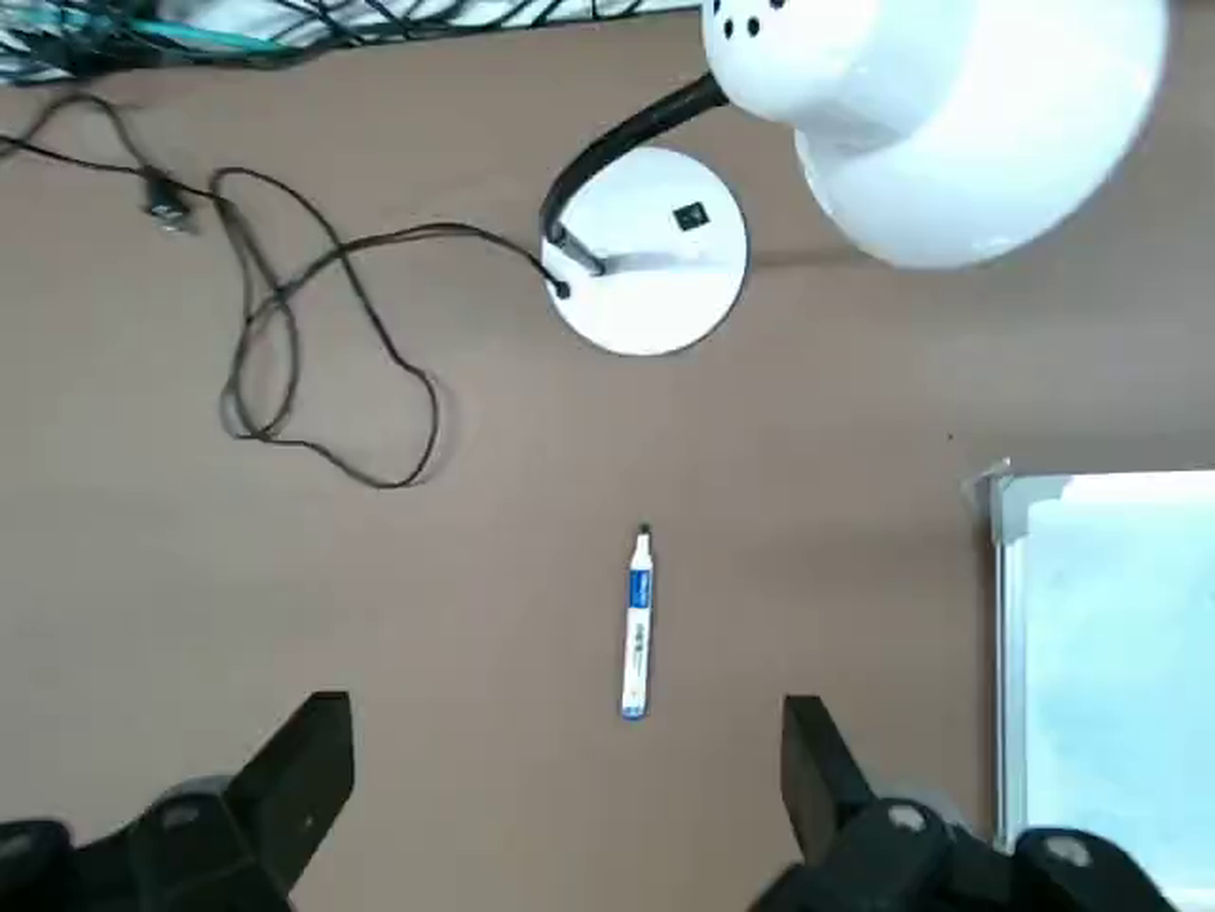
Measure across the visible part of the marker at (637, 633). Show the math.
Real size ≈ 13.6 cm
Edge pixels: (633, 719), (643, 525)
Size in pixels = √((643 − 633)² + (719 − 525)²) = 194 px
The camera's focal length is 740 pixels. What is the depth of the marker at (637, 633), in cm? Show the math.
Depth = focal length × real size ÷ size in pixels = 740 × 13.6 ÷ 194 = 51.9 cm
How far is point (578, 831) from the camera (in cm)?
53.1
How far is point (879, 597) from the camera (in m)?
0.504
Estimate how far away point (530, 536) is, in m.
0.526
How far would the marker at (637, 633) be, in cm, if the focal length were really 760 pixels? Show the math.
Depth = focal length × real size ÷ size in pixels = 760 × 13.6 ÷ 194 = 53.3 cm
